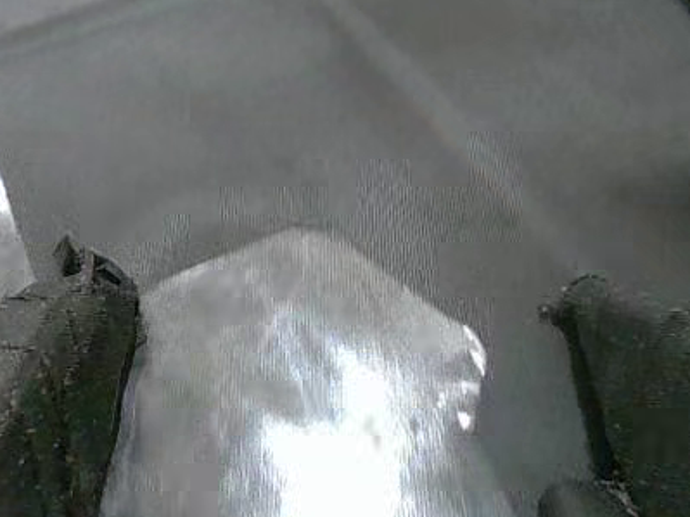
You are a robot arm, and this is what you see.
Query: What is the distance between the camera and the point at (234, 218) in cm?
Result: ~13.0 cm.
Query: Is the point at (455, 92) nearer to the point the photo was taken from than the point at (54, 286)?
Result: No.
Query: Which one's further back, the point at (115, 40) or the point at (242, 360)?
Result: The point at (115, 40).
Query: The point at (320, 31) is how far from the camera in cm?
Result: ~16.3 cm.
